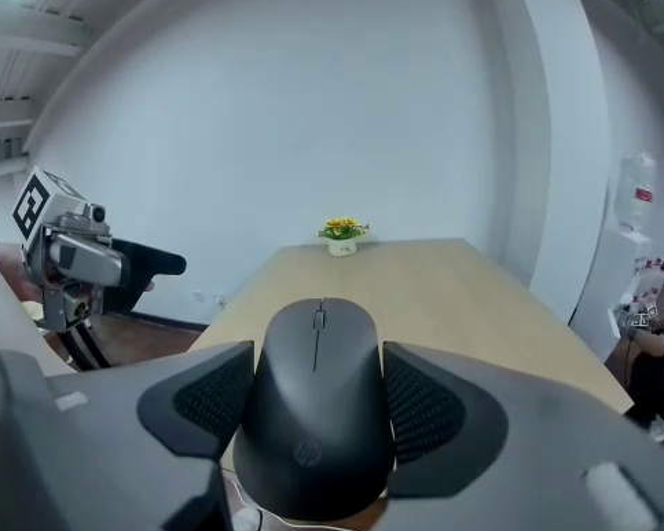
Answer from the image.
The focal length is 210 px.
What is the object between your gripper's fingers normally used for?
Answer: It is used to move a pointer and click on things on a computer.
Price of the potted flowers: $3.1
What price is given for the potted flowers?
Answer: $3.1
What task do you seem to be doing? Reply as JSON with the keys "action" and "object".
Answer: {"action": "holding in the gripper", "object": "black computer mouse"}
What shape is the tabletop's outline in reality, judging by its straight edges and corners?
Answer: Rectangular
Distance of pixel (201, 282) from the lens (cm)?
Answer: about 133.0 centimeters
